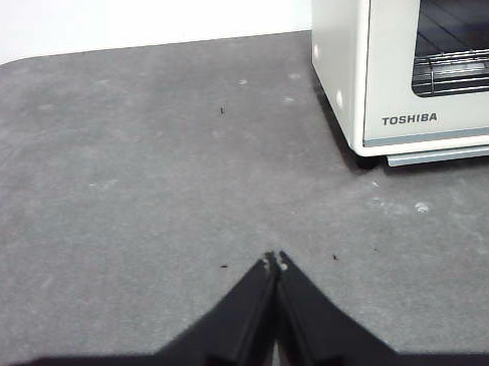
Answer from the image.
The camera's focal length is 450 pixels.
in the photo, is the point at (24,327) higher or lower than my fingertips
Lower.

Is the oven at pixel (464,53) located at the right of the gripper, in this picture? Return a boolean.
True

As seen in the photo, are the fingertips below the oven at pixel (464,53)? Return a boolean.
True.

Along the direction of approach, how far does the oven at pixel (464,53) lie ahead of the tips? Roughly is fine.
Around 22cm.

